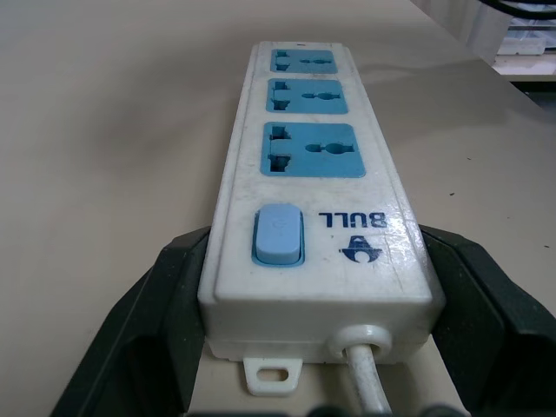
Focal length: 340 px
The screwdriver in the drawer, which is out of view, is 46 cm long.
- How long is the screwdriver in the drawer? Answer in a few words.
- 46 cm
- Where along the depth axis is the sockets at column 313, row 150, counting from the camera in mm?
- 121 mm
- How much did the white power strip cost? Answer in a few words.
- Can't tell from the photo
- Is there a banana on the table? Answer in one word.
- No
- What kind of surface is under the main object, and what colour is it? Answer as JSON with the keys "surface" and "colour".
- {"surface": "tabletop", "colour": "beige"}
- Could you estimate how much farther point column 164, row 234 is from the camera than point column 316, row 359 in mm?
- 36 mm
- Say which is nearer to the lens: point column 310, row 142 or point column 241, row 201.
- Point column 241, row 201
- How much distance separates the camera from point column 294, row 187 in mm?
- 102 mm
